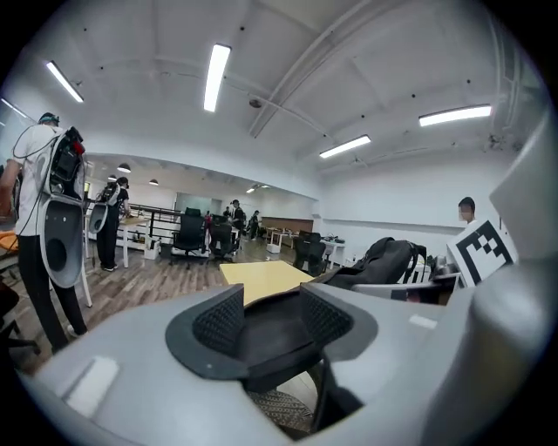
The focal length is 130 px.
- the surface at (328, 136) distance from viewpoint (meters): 2.54
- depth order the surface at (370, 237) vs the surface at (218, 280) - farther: surface at (370, 237)
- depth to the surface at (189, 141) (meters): 2.54
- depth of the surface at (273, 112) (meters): 2.41
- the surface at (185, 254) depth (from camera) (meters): 2.44
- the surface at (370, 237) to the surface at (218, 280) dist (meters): 3.85
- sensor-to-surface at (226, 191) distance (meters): 4.96
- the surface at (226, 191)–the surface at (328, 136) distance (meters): 4.03
